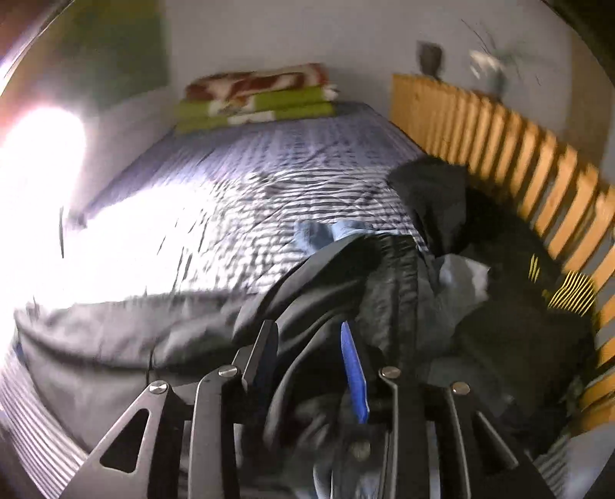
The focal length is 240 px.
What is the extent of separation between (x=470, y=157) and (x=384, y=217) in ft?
1.11

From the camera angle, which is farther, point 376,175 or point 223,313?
point 376,175

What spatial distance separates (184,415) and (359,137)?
882 mm

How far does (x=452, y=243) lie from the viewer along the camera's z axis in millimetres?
303

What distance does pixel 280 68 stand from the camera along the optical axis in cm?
107.9

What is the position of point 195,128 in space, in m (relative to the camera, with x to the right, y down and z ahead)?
(-0.591, -0.709, 1.002)

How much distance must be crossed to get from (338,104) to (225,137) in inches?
29.33

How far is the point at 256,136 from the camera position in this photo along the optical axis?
0.83m

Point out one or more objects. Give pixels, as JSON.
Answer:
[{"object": "wooden slatted rail", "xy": [538, 173]}]

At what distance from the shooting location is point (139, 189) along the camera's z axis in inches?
25.16

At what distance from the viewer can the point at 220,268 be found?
354 millimetres

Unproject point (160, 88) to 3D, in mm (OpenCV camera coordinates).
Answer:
(-922, -1090, 958)

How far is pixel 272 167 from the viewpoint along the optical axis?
23.67 inches

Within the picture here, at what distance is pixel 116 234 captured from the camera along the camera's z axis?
466 mm

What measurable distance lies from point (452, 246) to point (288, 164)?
1.551 feet

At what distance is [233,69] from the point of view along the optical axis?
1.06 m

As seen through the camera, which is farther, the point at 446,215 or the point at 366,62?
the point at 366,62

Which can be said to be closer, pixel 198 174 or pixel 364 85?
pixel 198 174
